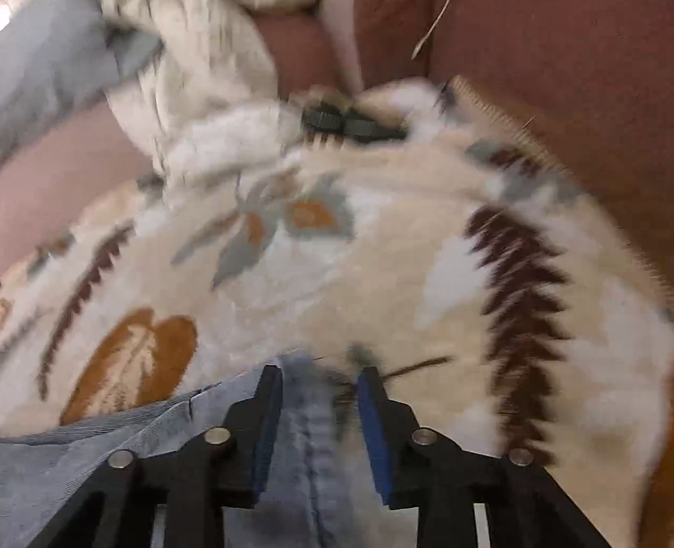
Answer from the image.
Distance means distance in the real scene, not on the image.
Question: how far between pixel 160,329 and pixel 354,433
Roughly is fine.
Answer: About 16 cm.

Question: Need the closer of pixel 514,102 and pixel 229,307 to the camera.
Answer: Pixel 229,307.

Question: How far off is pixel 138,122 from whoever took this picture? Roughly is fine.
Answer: About 33 cm.

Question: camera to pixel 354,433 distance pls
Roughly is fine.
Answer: About 15 cm.

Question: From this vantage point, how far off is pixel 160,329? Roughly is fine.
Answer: About 21 cm.

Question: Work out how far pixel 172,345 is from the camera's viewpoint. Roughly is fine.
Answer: About 20 cm.

